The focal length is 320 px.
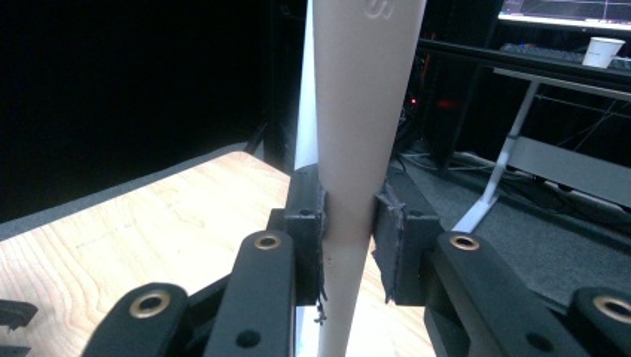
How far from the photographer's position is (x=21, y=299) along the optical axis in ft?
1.191

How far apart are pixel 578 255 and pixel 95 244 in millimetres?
1689

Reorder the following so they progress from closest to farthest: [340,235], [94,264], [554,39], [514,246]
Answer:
1. [340,235]
2. [94,264]
3. [554,39]
4. [514,246]

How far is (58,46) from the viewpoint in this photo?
3.219ft

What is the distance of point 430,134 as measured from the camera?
6.518 ft

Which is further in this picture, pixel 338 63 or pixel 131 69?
pixel 131 69

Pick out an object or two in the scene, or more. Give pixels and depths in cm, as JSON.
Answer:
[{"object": "pale handle", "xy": [357, 112], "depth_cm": 7.1}]

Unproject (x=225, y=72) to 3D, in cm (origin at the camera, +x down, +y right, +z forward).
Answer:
(-47.3, -39.9, 144.0)

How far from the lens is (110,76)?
3.691ft

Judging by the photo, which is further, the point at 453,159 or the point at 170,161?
the point at 453,159

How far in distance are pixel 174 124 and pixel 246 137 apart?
39.3cm

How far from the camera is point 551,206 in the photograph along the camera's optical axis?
5.283 ft

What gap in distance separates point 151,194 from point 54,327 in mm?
245

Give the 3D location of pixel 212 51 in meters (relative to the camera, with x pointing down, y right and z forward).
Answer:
(-0.533, -0.432, 1.354)

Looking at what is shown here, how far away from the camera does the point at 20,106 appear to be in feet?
3.159

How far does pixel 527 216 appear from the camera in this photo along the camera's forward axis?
1.555 meters

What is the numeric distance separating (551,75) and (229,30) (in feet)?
3.837

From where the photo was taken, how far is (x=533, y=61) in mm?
821
